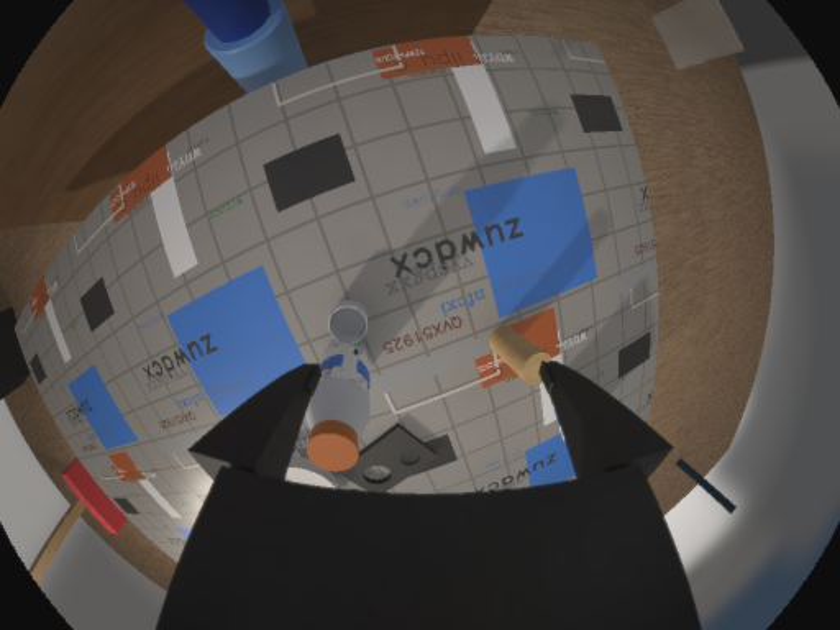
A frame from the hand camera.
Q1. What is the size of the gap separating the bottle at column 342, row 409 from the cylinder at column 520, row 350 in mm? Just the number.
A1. 121

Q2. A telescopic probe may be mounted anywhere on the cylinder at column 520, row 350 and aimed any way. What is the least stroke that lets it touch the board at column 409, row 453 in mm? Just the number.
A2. 127

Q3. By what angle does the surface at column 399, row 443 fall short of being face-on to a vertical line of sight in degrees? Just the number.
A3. 2

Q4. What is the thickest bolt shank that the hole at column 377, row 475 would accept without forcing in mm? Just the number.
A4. 34

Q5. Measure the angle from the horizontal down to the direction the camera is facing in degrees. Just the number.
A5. 72

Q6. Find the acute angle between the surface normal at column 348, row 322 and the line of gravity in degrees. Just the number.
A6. 0

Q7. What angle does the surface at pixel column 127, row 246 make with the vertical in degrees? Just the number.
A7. 90

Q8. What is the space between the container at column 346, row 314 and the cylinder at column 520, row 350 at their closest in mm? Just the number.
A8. 123

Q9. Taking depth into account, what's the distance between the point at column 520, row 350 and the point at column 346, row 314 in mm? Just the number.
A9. 154

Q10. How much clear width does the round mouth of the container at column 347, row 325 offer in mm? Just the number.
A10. 31

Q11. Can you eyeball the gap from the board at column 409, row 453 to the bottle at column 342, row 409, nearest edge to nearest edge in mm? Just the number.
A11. 68

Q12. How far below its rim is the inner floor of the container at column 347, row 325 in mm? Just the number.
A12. 19

